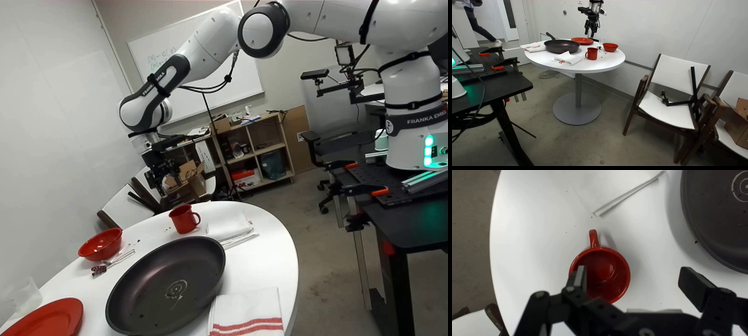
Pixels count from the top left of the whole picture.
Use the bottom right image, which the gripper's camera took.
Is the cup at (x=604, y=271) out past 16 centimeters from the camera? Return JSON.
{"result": true}
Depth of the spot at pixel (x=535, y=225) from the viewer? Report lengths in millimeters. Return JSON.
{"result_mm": 310}
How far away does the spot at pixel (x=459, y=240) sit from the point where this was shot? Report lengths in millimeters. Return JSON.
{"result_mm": 992}
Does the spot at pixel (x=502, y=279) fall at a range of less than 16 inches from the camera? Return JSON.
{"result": true}
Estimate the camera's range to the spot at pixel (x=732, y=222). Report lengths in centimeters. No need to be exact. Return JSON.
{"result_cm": 32}
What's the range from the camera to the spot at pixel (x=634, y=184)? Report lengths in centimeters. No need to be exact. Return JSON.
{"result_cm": 29}
